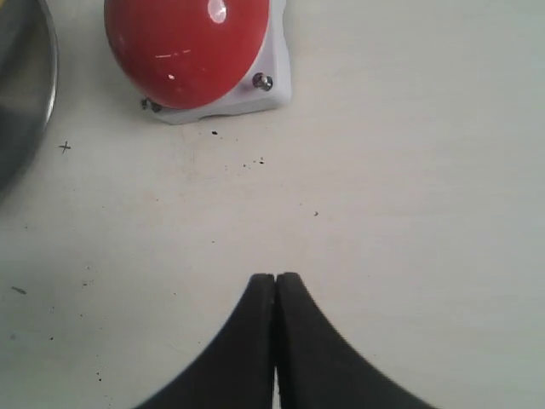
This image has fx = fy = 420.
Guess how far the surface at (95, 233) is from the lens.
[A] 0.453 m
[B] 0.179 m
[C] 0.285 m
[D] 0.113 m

C

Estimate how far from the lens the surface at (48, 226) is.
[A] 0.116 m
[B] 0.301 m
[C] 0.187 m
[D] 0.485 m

B

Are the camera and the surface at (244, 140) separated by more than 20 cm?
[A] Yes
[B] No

A

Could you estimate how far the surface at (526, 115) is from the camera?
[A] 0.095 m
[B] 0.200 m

B

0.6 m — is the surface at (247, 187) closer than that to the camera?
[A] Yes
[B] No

A

